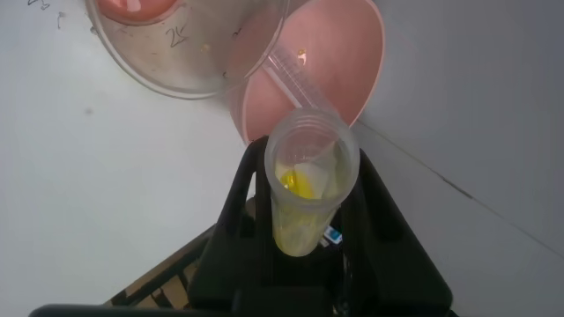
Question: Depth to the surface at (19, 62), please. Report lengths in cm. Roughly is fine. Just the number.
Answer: 16

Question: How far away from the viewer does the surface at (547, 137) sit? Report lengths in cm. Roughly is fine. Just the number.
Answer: 24

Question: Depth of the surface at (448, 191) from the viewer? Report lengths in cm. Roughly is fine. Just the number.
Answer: 38

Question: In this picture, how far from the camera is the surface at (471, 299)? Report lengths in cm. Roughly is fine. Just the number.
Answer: 48

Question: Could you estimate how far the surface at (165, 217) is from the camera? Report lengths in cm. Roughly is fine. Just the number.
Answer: 31

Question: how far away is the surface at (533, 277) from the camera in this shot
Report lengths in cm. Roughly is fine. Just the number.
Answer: 34

